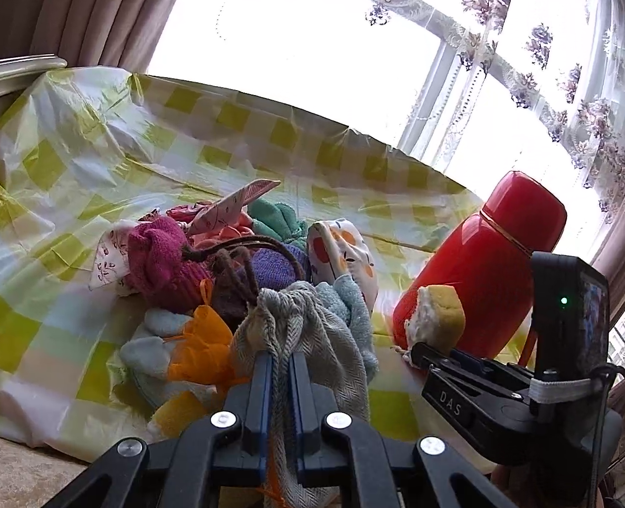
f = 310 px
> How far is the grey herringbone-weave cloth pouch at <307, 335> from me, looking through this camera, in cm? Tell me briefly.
Looks like 11.9 cm.
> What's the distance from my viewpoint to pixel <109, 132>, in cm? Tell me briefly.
Pixel <109, 132> sits about 36.9 cm away.
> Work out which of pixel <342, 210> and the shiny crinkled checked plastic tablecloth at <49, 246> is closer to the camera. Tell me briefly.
The shiny crinkled checked plastic tablecloth at <49, 246>, I think.
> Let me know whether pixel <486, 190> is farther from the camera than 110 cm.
Nope
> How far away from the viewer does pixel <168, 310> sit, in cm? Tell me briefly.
The depth is 20.9 cm.
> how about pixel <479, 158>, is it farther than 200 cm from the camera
Nope
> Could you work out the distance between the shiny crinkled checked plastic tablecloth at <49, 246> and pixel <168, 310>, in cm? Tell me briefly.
Close to 16.0 cm.
